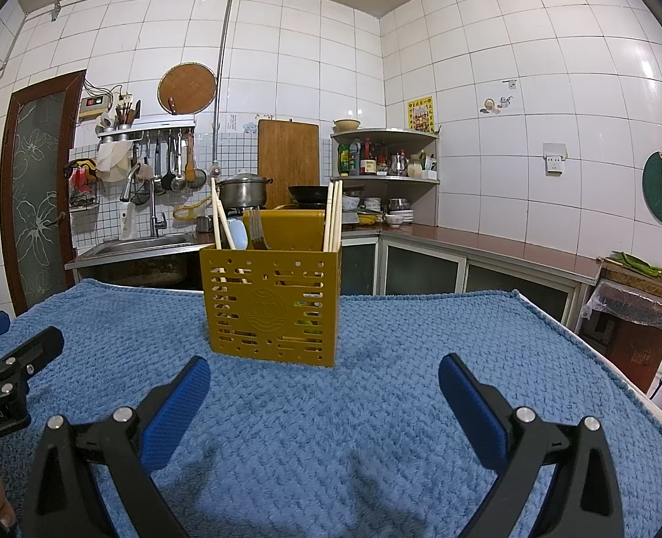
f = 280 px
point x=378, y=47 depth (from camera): 185.7 centimetres.
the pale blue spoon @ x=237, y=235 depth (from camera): 32.6 centimetres.
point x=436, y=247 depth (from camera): 116.4 centimetres.
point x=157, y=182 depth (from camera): 122.3 centimetres.
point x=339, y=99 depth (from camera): 179.9 centimetres.
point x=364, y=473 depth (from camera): 15.9 centimetres.
